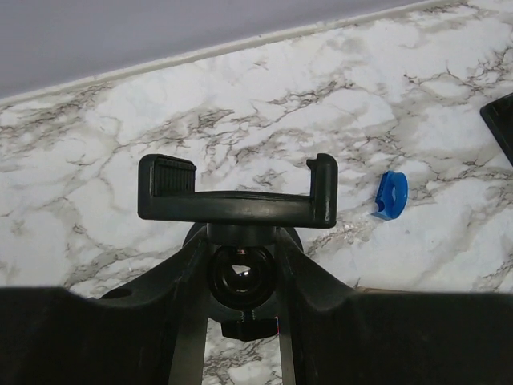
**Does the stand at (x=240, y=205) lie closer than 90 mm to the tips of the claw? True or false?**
True.

